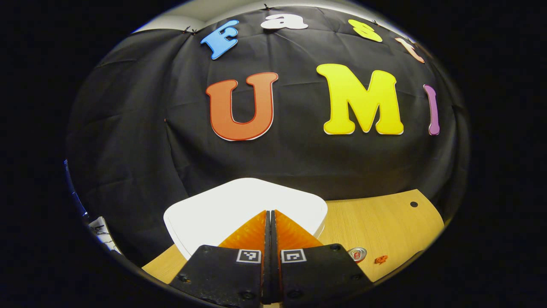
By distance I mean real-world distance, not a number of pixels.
how far away is the spot at (388, 188) from the spot at (381, 140)
10.8 inches
how far away is the spot at (156, 145) from the spot at (330, 223)
32.6 inches
how far away is the spot at (318, 85) from the spot at (322, 95)
1.7 inches
Let me know how far beyond the spot at (381, 140) the spot at (388, 188) sits along the viewing direction.
2.4 inches
At what distance from the camera does the spot at (156, 145) appear?
17.8 inches
How far is the spot at (318, 85) from me, looking through this camera?
15.6 inches
How far does the spot at (330, 223) lie from the point of view of this shot?
16.9 inches
Depth to the spot at (373, 137), please.
15.9 inches
